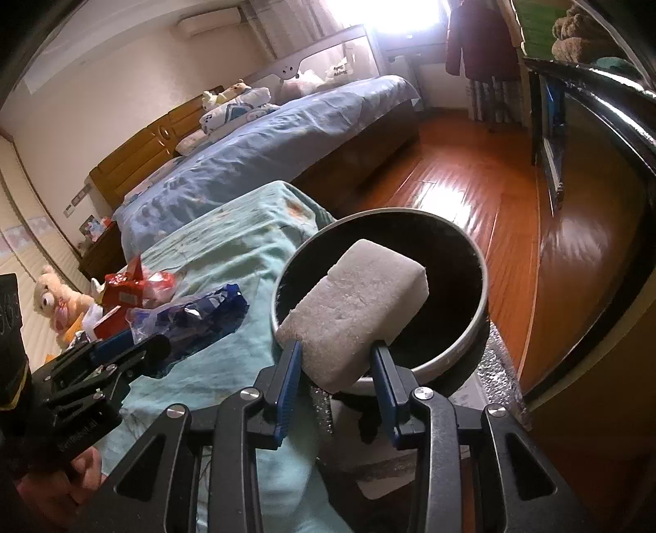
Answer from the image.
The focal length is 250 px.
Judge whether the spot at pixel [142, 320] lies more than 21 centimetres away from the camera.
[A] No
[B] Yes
A

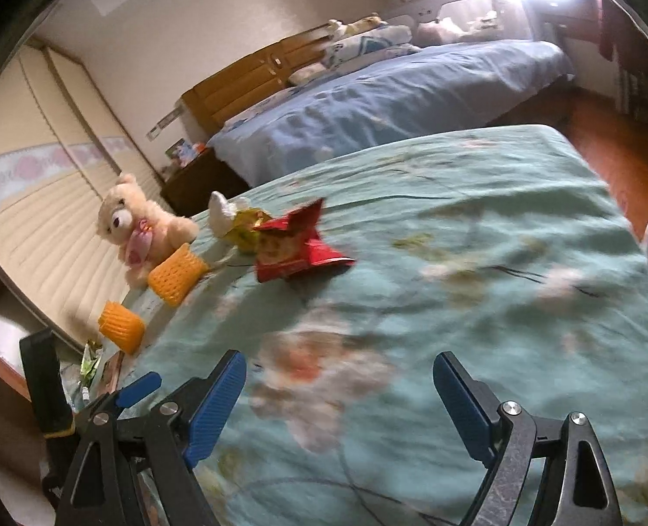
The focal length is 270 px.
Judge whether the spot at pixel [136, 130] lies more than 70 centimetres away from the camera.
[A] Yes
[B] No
A

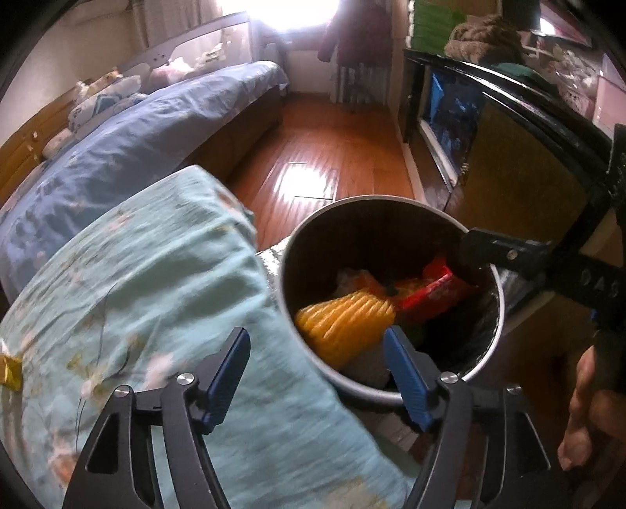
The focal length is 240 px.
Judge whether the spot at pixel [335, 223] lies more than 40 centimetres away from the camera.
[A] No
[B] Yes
A

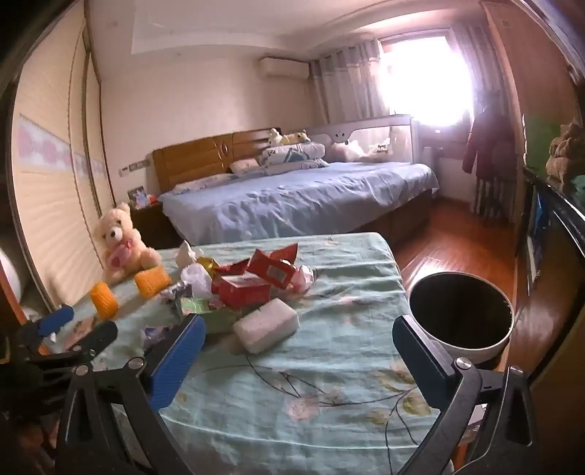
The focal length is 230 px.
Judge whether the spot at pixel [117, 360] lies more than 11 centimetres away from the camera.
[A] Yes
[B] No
A

